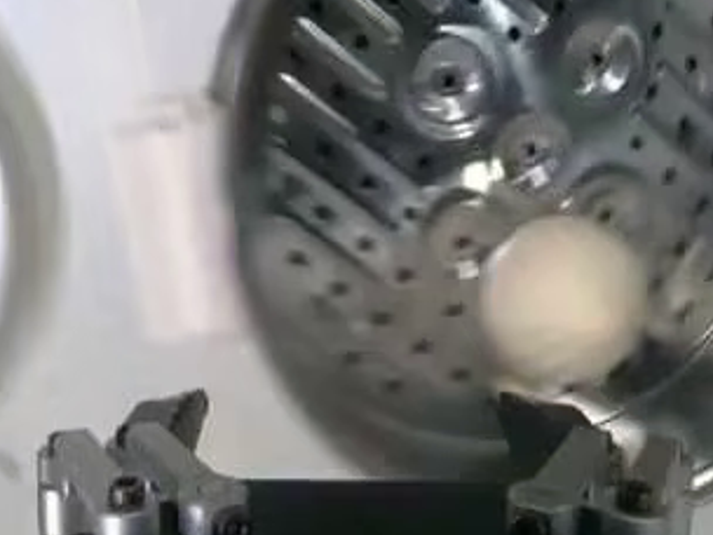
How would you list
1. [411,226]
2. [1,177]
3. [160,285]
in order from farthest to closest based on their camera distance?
1. [1,177]
2. [411,226]
3. [160,285]

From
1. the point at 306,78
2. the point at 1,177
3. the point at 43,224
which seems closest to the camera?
the point at 306,78

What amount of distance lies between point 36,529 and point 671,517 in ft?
1.463

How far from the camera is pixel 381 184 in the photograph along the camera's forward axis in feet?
1.135

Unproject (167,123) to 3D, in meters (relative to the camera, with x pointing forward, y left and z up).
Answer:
(0.266, 0.067, 0.051)

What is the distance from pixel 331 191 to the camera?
1.121 ft

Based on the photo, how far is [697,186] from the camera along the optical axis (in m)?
0.382

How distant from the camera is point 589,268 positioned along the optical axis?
0.343 metres

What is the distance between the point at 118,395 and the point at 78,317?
0.186 ft

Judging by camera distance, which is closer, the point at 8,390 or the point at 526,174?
the point at 526,174

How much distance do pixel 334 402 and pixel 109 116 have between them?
247 mm

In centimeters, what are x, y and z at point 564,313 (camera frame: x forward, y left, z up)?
(34.0, -9.0, -1.9)

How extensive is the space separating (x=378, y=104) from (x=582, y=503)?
0.217m

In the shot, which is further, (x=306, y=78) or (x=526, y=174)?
(x=526, y=174)

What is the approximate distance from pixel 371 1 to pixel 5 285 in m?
0.282

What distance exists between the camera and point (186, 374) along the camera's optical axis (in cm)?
49.2

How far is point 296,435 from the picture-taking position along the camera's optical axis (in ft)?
1.707

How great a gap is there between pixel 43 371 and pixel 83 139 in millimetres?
146

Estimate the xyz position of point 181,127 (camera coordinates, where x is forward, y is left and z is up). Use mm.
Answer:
(263, 61, 49)

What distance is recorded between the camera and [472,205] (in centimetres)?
35.8

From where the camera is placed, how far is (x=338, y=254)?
0.350 metres

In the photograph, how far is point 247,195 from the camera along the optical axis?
13.27 inches

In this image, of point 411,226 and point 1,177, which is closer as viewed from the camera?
point 411,226
